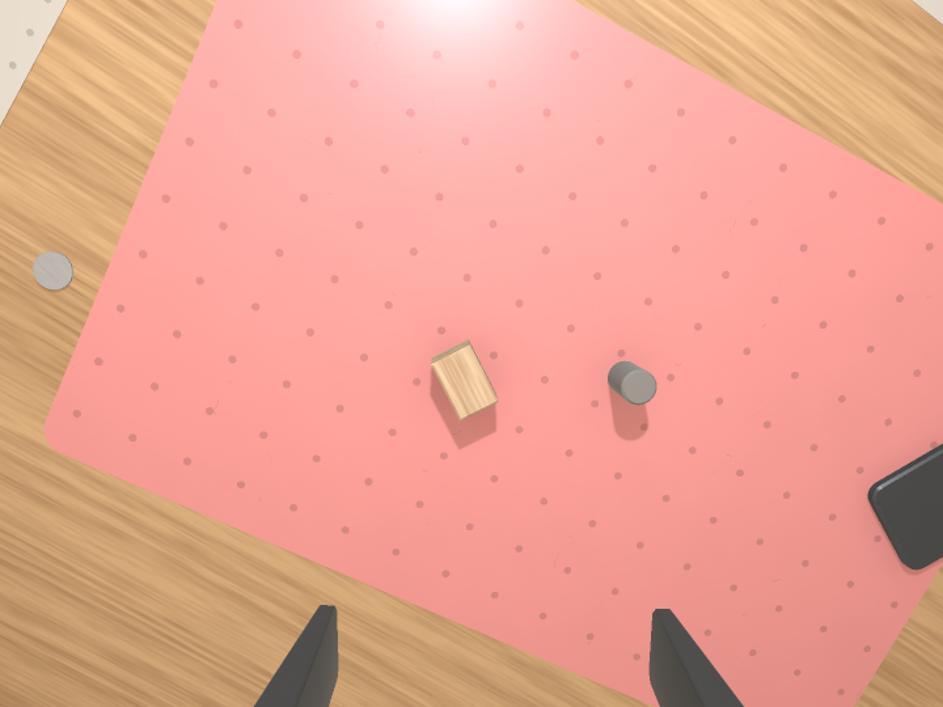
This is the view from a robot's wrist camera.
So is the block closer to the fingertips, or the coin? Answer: The block.
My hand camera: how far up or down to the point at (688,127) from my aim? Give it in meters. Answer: Up: 0.156 m.
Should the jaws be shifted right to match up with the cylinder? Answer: Yep.
